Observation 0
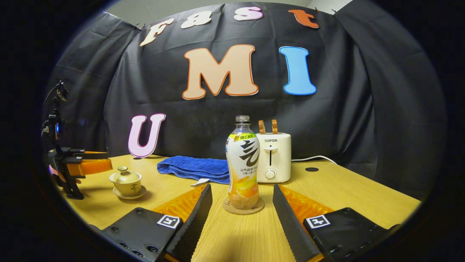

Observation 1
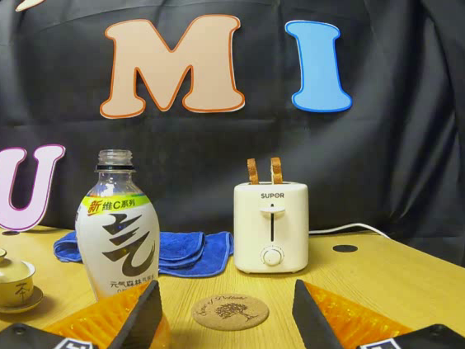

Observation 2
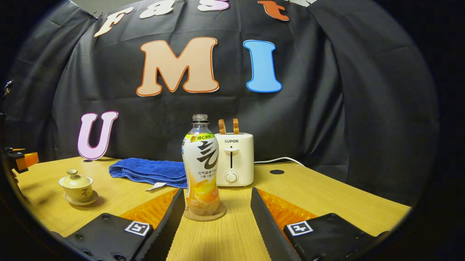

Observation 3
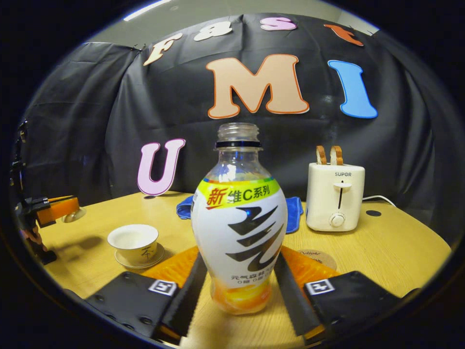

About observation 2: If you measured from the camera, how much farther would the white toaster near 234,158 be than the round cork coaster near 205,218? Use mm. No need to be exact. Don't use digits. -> One hundred forty-nine millimetres
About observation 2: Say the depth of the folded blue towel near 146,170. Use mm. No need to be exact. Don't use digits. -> Three hundred ninety-four millimetres
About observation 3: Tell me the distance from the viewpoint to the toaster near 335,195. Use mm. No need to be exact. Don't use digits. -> Two hundred fifty-eight millimetres
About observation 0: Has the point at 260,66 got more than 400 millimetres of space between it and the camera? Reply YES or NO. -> YES
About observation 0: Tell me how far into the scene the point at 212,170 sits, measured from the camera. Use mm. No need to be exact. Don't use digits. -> Four hundred thirty-five millimetres
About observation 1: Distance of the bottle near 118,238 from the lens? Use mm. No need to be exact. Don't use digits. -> One hundred fifty-three millimetres
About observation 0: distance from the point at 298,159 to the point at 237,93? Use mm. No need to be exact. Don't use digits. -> Four hundred eighty-eight millimetres
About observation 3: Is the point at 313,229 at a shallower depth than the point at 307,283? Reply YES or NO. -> NO
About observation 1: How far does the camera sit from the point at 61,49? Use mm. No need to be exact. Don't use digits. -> Six hundred seventy-four millimetres
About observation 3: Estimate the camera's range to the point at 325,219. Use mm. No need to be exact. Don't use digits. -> Two hundred sixty-nine millimetres
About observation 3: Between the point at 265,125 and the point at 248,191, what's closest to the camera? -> The point at 248,191
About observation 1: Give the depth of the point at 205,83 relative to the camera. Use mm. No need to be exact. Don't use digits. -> Six hundred ninety-seven millimetres
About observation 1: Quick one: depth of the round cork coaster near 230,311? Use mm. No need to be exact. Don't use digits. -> Two hundred seventy-eight millimetres
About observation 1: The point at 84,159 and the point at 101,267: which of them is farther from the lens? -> The point at 84,159
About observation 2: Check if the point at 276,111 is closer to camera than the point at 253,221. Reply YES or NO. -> NO
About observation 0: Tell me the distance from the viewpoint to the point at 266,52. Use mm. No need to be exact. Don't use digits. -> Six hundred fifty-six millimetres
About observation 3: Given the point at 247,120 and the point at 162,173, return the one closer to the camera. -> The point at 247,120
